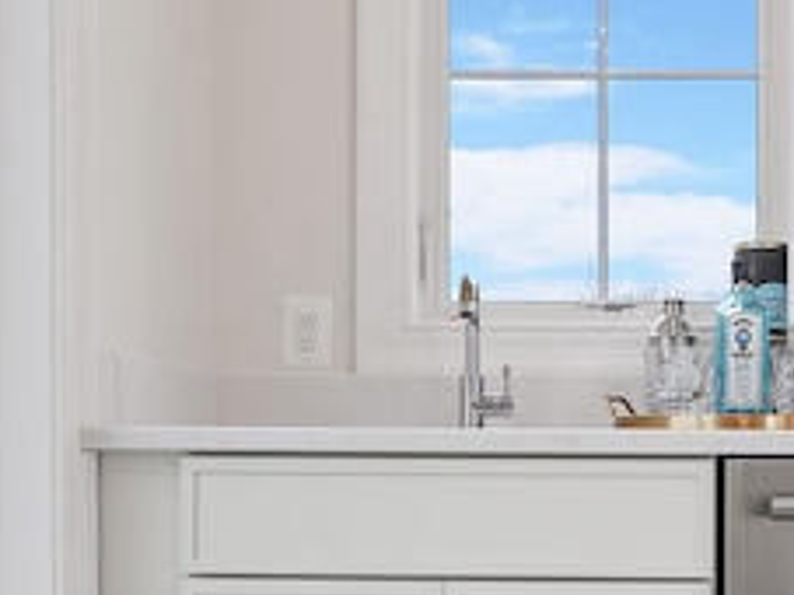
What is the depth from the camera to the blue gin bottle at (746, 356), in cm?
219.9
